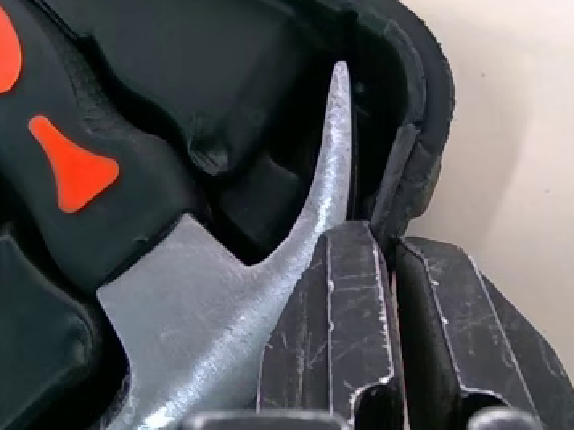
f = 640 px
### Can you tell how far the spot at [533, 285] is from the camera?
(A) 24.8 centimetres
(B) 49.8 centimetres
(C) 99.7 centimetres
(D) 12.4 centimetres
D

### camera to the spot at [131, 157] distance pls
(A) 12.9 centimetres
(B) 6.5 centimetres
(C) 3.3 centimetres
A

### Find the depth of the spot at [23, 422].
(A) 11.7 centimetres
(B) 23.8 centimetres
(C) 5.8 centimetres
A

